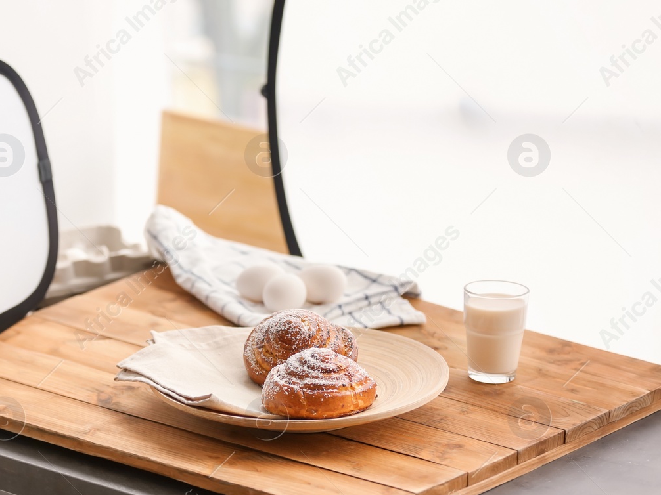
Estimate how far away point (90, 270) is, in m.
3.10
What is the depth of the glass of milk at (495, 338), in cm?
276.1
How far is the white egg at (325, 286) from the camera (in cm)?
295.2
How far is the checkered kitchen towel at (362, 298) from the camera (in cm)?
300.5
